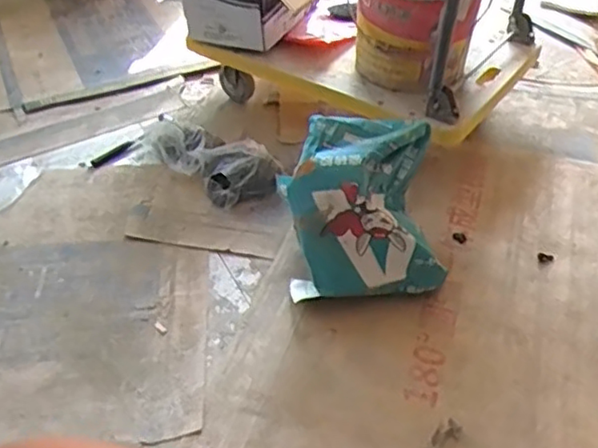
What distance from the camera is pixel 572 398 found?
1.148 meters

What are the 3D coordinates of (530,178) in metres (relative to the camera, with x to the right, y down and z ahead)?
(0.570, -0.114, 1.611)

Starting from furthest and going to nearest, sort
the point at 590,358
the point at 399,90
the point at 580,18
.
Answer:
the point at 580,18, the point at 399,90, the point at 590,358

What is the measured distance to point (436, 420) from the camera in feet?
3.629

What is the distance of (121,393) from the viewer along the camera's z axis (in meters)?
1.143

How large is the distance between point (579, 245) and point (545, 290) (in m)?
0.169

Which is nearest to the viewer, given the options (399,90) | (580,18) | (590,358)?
(590,358)

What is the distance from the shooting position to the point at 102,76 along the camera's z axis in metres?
2.029

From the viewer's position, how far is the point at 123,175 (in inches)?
64.18

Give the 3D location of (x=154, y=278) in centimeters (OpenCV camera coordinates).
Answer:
(-31.2, 11.8, 136.4)

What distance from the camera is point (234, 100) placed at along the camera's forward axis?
1888 millimetres

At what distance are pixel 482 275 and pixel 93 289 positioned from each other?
0.824 metres

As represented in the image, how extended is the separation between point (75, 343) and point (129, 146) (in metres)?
0.667

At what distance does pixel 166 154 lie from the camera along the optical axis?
1660 millimetres

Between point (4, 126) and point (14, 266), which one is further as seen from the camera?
point (4, 126)

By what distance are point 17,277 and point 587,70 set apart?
1.726m

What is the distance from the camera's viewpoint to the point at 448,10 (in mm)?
1317

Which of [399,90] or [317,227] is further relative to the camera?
[399,90]

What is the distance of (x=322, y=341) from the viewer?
1.236 meters

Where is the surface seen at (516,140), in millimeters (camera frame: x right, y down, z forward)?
(572, -220, 1716)

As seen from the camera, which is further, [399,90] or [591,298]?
[399,90]

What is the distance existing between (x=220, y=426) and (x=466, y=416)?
42.2cm

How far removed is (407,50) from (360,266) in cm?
55.8
